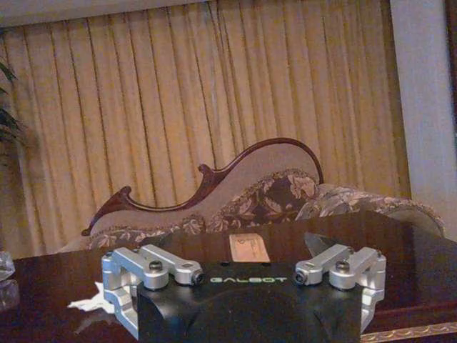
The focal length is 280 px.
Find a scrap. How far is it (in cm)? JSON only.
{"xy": [249, 250], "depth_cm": 50.8}
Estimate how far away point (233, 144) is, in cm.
243.6
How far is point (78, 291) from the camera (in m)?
0.505
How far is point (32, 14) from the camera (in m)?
2.122
